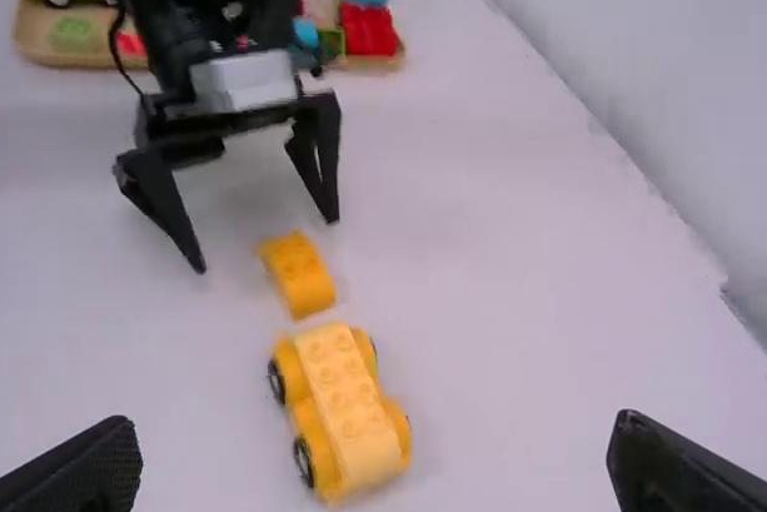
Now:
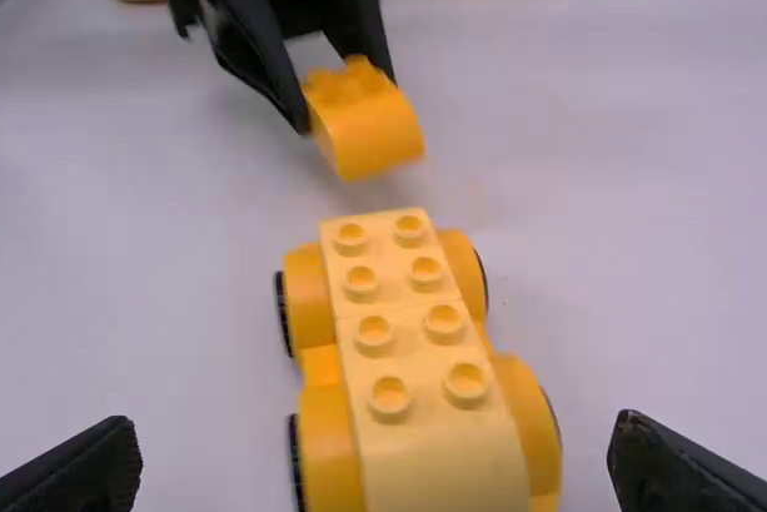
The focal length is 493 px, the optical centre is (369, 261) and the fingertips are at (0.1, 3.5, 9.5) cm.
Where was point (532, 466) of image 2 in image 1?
[402, 446]
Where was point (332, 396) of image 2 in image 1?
[316, 426]
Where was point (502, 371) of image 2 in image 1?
[389, 410]
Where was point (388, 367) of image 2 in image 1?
[346, 416]
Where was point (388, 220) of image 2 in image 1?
[332, 338]
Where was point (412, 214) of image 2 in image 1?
[343, 331]
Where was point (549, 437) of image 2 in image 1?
[407, 434]
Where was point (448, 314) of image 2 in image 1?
[366, 388]
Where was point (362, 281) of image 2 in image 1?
[326, 375]
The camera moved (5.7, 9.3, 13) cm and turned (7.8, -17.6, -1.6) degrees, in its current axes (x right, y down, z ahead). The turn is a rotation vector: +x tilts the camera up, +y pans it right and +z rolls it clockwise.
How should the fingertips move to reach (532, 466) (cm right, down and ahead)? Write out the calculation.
In image 1: (402, 446)
Lens distortion: small
Corrected for the turn = (402, 446) rotated by (-7.8, 17.6, 1.6) degrees = (563, 548)
Shift in y = 548 - 466 = 82 px
Pixels from centre = 548 - 261 = 287 px
Depth = (focal length · move down - pixels from centre · move ahead) / shift = (493 · 9.3 - 287 · 13) / 82 = (4584.9 - 3731) / 82 = 853.9 / 82 = 10.4 cm
Right of the camera = (x - centre x) · depth / focal length = (532 - 369) · 10.4 / 493 = 3.4 cm
Down from the camera = (y - centre y) · depth / focal length = (466 - 261) · 10.4 / 493 = 4.3 cm
Offset = (right, down, depth) - fingertips = (3.4, 4.3, 10.4) - (0.1, 3.5, 9.5) = (3.3, 0.8, 0.9) cm
Is that point where the fingertips would close? maybe
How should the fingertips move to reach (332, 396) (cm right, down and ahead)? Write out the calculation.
In image 1: (316, 426)
Lens distortion: small
Corrected for the turn = (316, 426) rotated by (-7.8, 17.6, 1.6) degrees = (465, 508)
Shift in x = 465 - 332 = 133 px
Pixels from centre = 465 - 369 = 96 px
Depth = (focal length · move right - pixels from centre · move ahead) / shift = (493 · 5.7 - 96 · 13) / 133 = (2810.1 - 1248) / 133 = 1562.1 / 133 = 11.7 cm
Right of the camera = (x - centre x) · depth / focal length = (332 - 369) · 11.7 / 493 = -0.9 cm
Down from the camera = (y - centre y) · depth / focal length = (396 - 261) · 11.7 / 493 = 3.2 cm
Offset = (right, down, depth) - fingertips = (-0.9, 3.2, 11.7) - (0.1, 3.5, 9.5) = (-1.0, -0.3, 2.2) cm
Is that point where the fingertips would close? no
